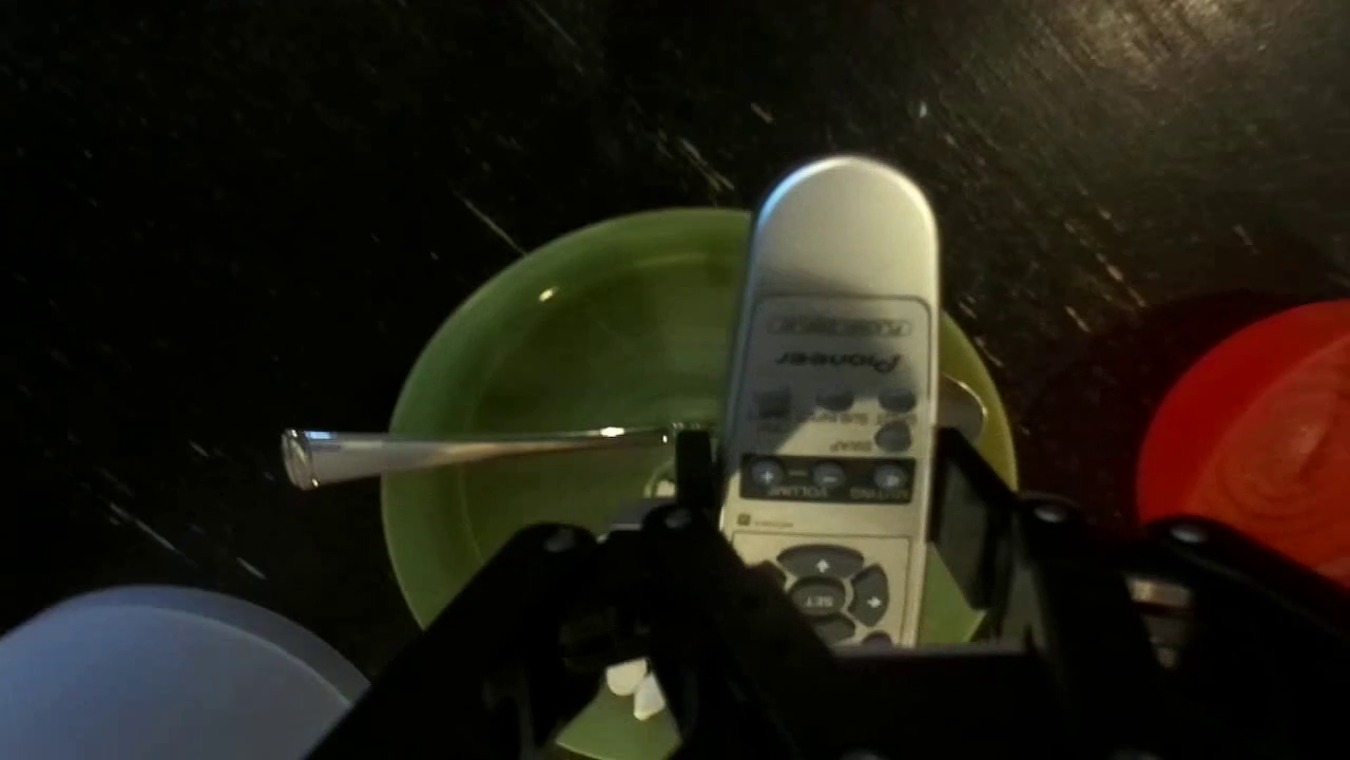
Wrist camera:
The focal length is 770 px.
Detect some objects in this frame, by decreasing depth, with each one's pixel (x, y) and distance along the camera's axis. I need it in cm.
- red plate: [1253, 438]; 23.1 cm
- green bowl: [624, 321]; 22.9 cm
- metal spoon: [311, 459]; 22.4 cm

